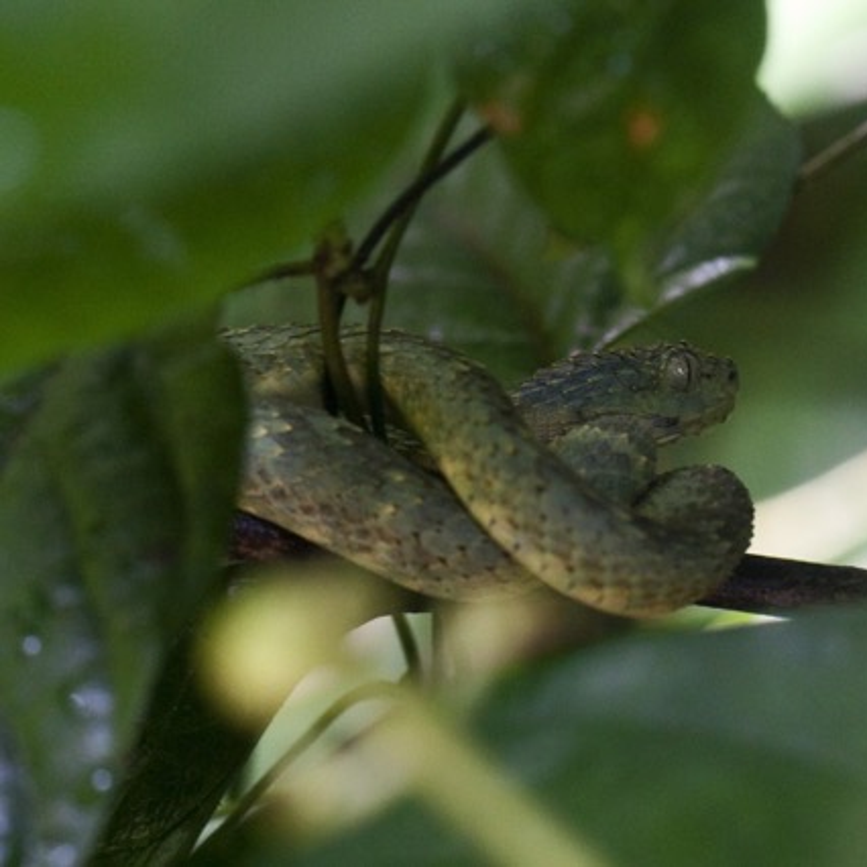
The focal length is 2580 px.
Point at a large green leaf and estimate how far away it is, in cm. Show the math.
Location: (550, 275)
Edges: (233, 320), (786, 202)
Size in the image = √((786 − 233)² + (320 − 202)²) = 565 px
True size ≈ 9.5 cm
Distance = focal length × true size ÷ size in the image = 2580 × 9.5 ÷ 565 = 43.4 cm
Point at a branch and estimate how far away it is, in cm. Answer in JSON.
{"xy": [737, 593], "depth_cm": 34.7}
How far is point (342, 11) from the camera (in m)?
0.22
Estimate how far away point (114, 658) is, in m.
0.28
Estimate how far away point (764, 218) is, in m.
0.41
